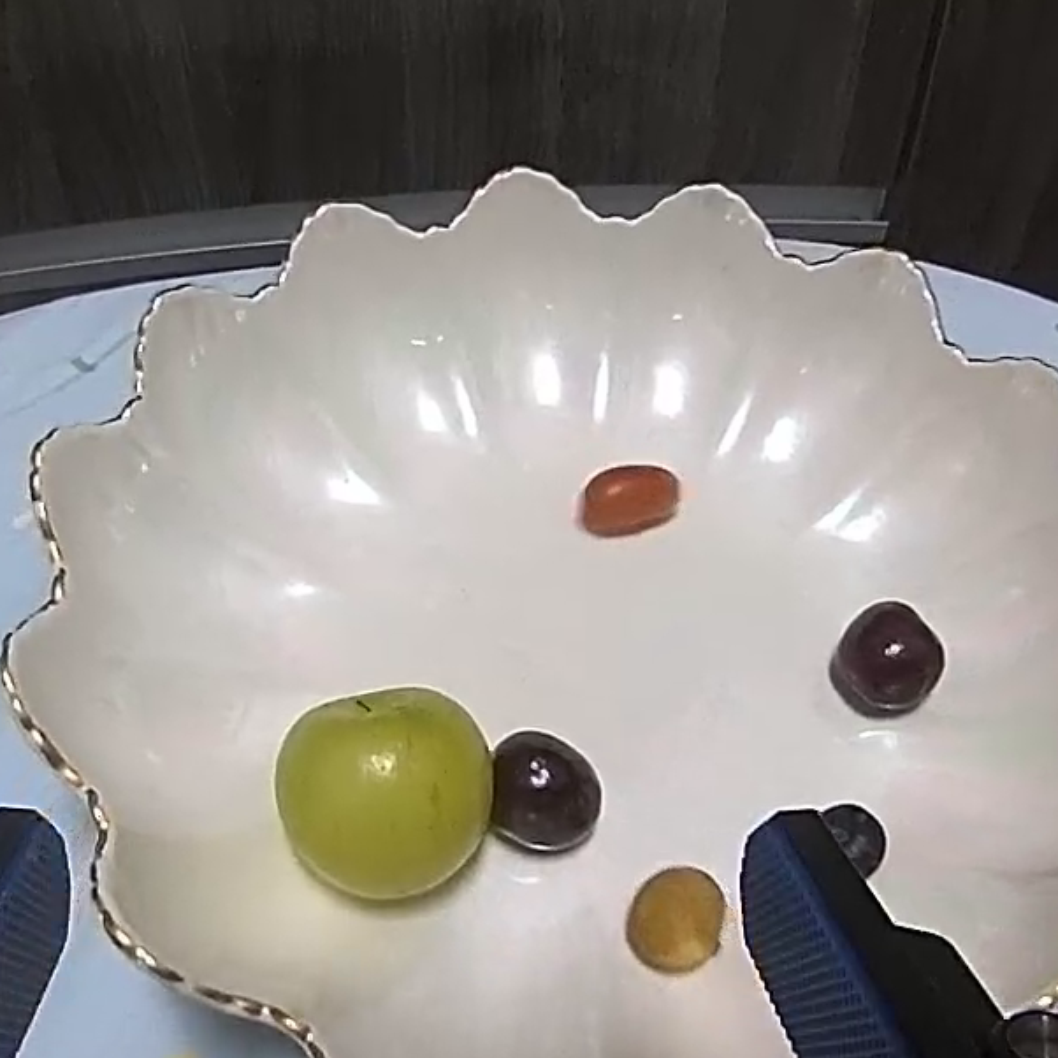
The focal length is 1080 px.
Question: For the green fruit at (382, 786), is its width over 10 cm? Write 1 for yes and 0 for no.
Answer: 0

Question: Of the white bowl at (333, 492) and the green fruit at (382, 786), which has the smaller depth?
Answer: The green fruit

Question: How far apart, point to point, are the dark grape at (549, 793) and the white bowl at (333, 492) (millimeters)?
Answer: 118 mm

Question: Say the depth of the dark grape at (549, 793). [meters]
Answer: 0.240 m

